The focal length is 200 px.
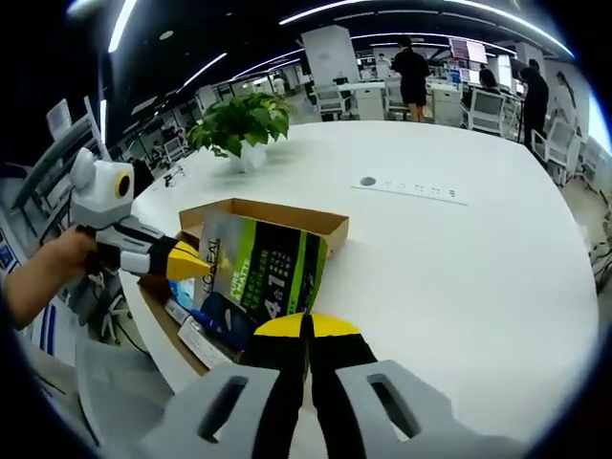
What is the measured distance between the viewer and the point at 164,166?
4240 millimetres

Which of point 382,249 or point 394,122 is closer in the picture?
point 382,249

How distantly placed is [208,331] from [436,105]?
3128mm

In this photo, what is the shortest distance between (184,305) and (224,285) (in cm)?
20.5

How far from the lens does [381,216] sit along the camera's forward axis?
377 millimetres

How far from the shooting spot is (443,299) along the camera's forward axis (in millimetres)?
223

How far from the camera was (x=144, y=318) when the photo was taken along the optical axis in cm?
31.4

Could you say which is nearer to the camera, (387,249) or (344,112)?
(387,249)

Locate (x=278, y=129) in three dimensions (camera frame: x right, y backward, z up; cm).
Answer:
(-9.5, -62.3, 32.6)

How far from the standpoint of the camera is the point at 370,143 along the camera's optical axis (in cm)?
65.1

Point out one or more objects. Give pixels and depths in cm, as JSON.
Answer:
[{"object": "table", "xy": [449, 268], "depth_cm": 25.3}, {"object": "pouch", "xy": [258, 273], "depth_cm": 15.4}, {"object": "potted plant", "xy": [239, 120], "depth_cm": 56.0}, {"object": "shoe box", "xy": [287, 215], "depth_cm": 39.6}]

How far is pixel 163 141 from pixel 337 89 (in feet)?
18.068

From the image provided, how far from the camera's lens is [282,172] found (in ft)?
2.084

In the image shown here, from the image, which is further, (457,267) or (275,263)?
(457,267)

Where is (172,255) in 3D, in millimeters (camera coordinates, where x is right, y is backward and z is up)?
(-128, -160, -28)

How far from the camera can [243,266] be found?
16.3 centimetres

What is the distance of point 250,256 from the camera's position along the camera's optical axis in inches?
6.30

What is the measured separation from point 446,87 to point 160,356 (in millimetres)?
3623
